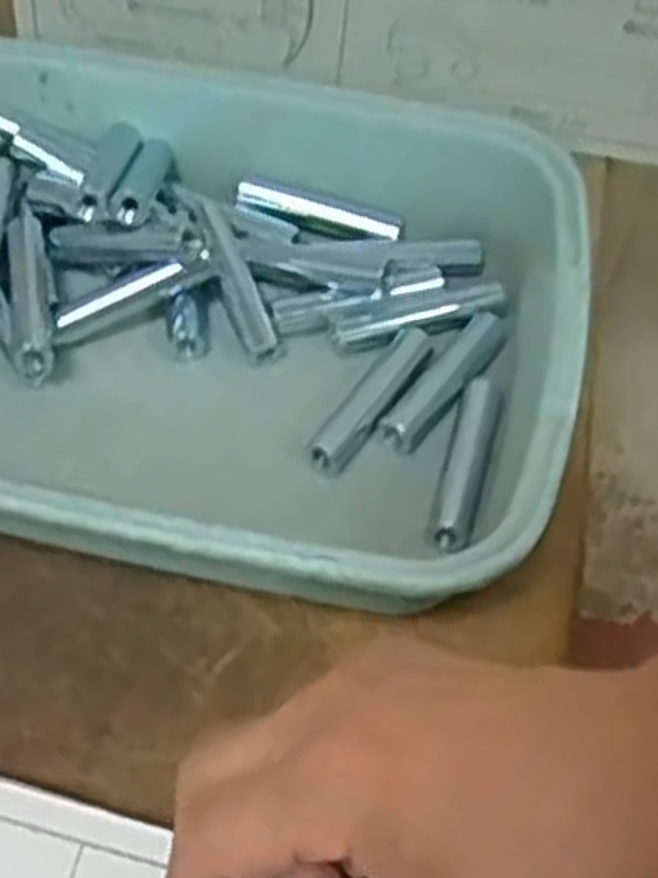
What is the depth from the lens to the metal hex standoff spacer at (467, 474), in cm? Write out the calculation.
Edge pixels: (486, 376), (445, 552)
True size parallel to the image plane ≈ 6.7 cm
Size in pixels = √((486 - 445)² + (552 - 376)²) = 181 px
Focal length ≈ 1180 px
Distance from the camera = focal length × true size / size in pixels = 1180 × 6.7 / 181 = 43.7 cm
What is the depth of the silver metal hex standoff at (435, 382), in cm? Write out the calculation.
Edge pixels: (501, 318), (391, 442)
True size parallel to the image plane ≈ 6.5 cm
Size in pixels = √((501 - 391)² + (442 - 318)²) = 166 px
Distance from the camera = focal length × true size / size in pixels = 1180 × 6.5 / 166 = 46.2 cm
